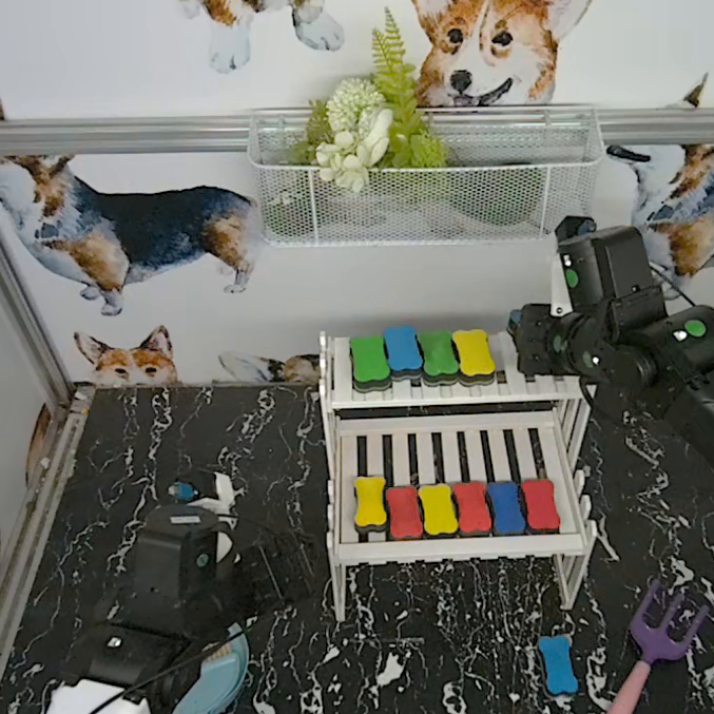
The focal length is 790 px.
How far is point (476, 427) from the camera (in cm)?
100.9
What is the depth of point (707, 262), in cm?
113.0
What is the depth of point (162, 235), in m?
1.069
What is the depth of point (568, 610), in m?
0.984
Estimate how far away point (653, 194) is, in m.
1.047
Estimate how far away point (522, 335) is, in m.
0.740
